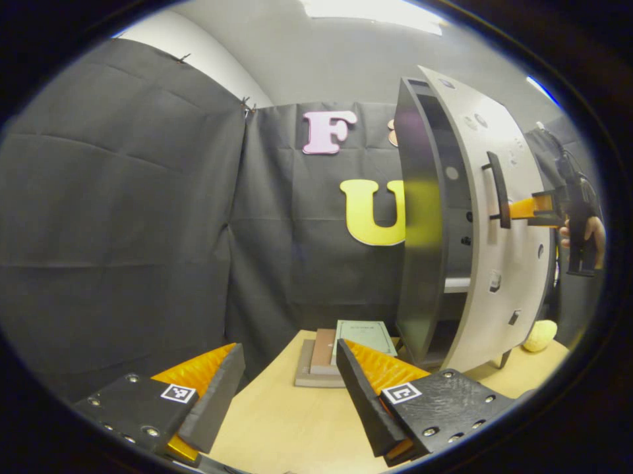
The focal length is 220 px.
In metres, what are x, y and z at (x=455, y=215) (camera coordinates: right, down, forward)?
(0.522, -0.090, 0.660)

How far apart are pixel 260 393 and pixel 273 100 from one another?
3561 mm

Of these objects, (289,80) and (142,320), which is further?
(289,80)

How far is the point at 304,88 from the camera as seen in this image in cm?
220.2

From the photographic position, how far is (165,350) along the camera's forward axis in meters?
0.541

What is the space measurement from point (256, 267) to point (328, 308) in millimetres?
413

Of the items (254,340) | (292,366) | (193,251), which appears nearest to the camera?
(292,366)

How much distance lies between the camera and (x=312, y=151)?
1030 mm

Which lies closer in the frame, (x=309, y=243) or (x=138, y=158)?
(x=138, y=158)

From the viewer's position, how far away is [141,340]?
1.501 ft

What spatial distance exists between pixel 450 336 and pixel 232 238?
3.432 ft

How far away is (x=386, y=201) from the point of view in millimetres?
945

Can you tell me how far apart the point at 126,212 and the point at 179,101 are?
638mm

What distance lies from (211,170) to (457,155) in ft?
3.664

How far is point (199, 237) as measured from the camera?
79.4cm

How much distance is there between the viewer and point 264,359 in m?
0.943

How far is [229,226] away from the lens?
101.4 centimetres

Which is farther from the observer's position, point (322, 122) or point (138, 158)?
point (322, 122)

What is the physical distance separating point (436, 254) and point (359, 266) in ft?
1.716

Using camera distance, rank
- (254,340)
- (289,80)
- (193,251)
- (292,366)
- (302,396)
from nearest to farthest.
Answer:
(302,396), (292,366), (193,251), (254,340), (289,80)

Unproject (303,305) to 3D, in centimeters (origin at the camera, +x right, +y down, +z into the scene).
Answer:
(-5.4, 36.9, 94.4)

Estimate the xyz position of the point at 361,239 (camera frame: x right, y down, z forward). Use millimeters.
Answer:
(200, 15, 926)

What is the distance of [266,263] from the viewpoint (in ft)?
3.199
